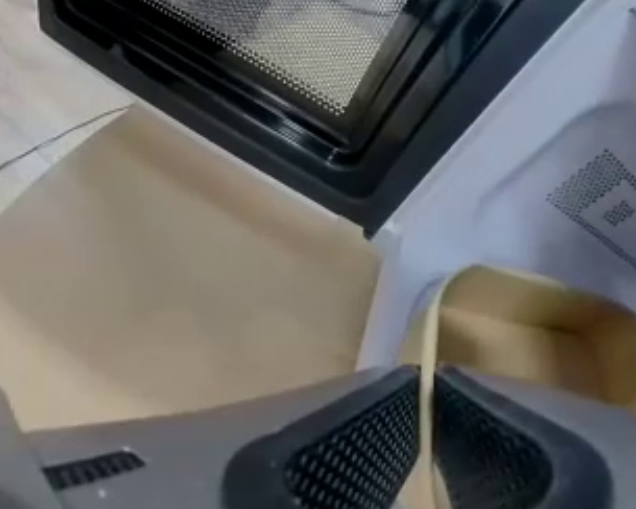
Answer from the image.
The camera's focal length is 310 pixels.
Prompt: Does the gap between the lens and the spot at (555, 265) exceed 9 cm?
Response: Yep.

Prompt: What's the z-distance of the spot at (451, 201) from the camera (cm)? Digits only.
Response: 16.7

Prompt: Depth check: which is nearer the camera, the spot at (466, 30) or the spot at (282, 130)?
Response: spot at (466, 30)

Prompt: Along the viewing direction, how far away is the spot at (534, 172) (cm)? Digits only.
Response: 15.1

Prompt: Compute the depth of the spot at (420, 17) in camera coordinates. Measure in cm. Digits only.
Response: 11.9

